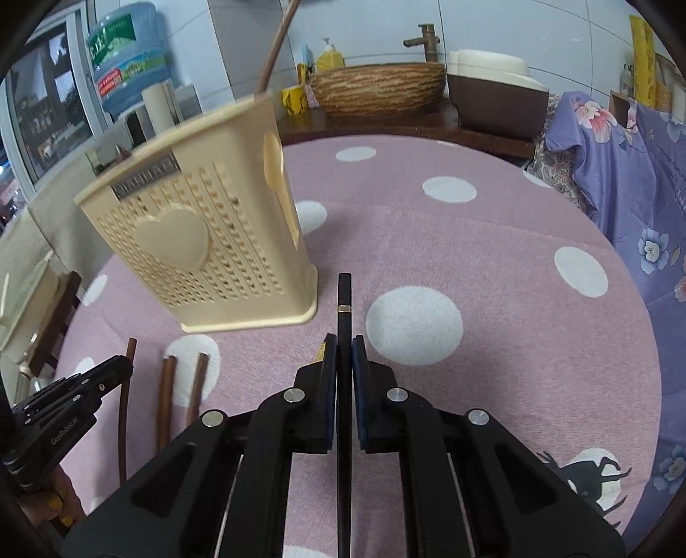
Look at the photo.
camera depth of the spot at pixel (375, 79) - 46.9 centimetres
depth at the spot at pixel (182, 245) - 13.9 centimetres
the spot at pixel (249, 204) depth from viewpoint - 12.5 centimetres
